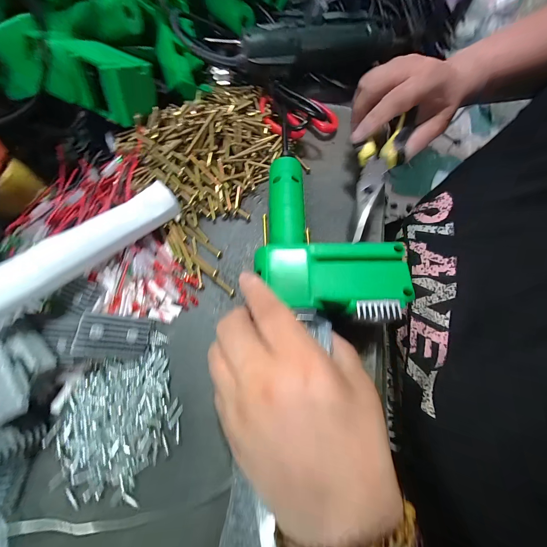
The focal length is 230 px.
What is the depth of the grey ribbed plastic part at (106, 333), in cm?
17.9
